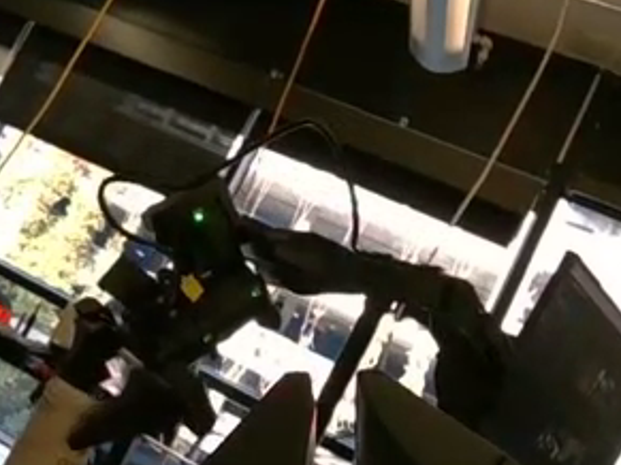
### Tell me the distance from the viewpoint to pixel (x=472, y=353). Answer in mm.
739

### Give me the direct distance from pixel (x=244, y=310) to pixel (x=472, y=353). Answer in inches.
11

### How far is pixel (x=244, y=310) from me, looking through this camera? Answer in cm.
58

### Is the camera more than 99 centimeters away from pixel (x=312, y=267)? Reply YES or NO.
NO.

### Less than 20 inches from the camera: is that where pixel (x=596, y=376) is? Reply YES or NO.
NO.

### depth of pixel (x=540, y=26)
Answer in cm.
310

